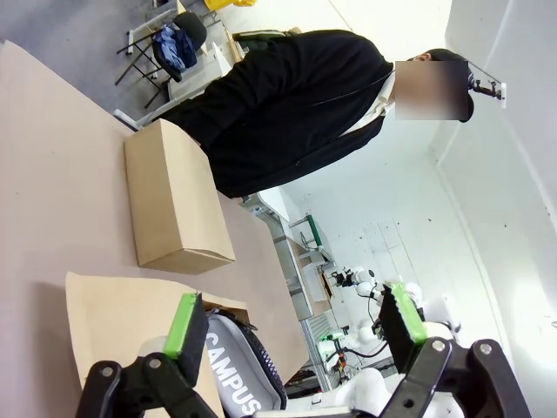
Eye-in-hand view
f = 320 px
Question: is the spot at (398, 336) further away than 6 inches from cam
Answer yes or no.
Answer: no

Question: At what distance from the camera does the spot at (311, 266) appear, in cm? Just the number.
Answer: 244.6

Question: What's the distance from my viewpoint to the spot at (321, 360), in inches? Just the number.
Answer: 76.0

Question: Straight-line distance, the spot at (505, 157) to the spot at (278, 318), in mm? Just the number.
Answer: 2557

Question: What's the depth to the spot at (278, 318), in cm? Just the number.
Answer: 99.6

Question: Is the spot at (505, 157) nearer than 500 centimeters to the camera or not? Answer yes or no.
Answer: yes

